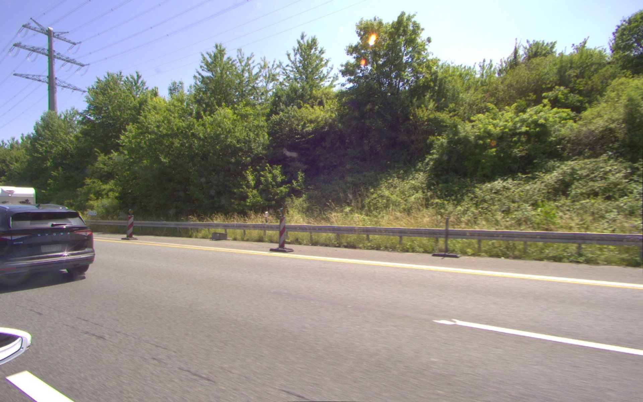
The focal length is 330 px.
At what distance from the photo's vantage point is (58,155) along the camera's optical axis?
41657 millimetres

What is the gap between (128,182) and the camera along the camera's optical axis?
26.4 meters

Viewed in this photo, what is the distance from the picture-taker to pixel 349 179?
19.3 meters

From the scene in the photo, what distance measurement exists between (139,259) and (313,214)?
970cm

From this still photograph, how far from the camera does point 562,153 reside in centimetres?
1462

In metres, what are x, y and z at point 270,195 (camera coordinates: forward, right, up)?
(19.57, -3.04, 0.67)

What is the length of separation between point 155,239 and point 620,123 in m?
21.4

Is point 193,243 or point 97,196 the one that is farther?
point 97,196

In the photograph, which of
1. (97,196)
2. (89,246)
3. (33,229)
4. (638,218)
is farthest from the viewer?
(97,196)

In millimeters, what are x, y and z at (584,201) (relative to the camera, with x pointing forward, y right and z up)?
(11906, 9513, 192)

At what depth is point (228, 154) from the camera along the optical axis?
70.9 ft

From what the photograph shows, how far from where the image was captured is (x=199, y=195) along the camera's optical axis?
68.1 feet

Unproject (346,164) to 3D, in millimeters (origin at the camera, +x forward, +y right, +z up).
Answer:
(21310, 1562, 2667)

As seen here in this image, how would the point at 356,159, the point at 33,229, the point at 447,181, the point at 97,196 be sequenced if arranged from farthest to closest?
the point at 97,196 → the point at 356,159 → the point at 447,181 → the point at 33,229

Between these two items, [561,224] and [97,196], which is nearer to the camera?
[561,224]

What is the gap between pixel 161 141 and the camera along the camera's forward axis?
2465 cm

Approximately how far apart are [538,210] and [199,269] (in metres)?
12.4

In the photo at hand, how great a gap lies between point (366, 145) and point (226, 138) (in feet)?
30.6

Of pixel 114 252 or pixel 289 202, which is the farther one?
pixel 289 202

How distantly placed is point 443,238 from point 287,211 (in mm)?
10446

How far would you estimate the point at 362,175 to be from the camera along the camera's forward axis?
66.1 feet

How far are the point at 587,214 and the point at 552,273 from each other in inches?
213

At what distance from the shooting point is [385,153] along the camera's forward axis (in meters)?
21.3
